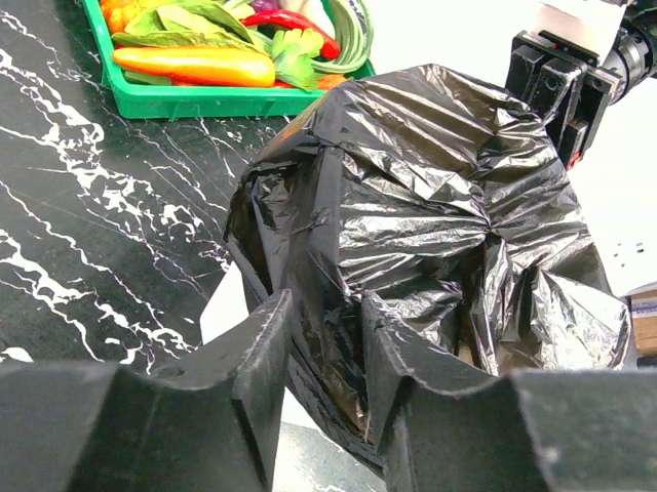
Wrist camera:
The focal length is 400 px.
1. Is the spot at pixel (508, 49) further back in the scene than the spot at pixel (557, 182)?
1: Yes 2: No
1
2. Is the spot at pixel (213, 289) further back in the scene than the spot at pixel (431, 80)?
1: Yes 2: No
1
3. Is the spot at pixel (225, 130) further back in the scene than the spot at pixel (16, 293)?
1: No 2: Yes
2
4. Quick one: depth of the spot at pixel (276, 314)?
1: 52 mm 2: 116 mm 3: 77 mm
2
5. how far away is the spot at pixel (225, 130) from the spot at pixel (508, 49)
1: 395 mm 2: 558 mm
2
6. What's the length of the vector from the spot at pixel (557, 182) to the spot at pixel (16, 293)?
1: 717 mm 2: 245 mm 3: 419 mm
3
